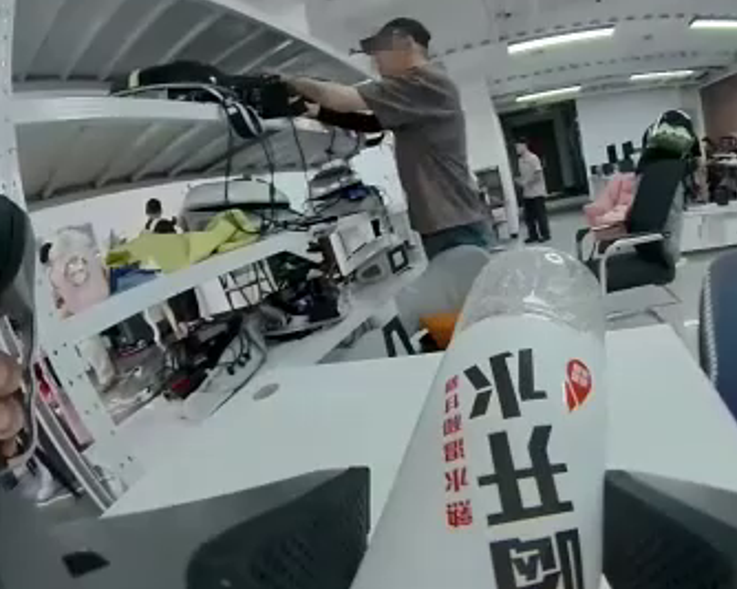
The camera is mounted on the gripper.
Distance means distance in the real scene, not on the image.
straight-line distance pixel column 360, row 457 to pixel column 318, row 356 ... 78.6cm
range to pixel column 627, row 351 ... 35.0cm
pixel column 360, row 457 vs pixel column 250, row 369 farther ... pixel column 250, row 369
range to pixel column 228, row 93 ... 97.3cm
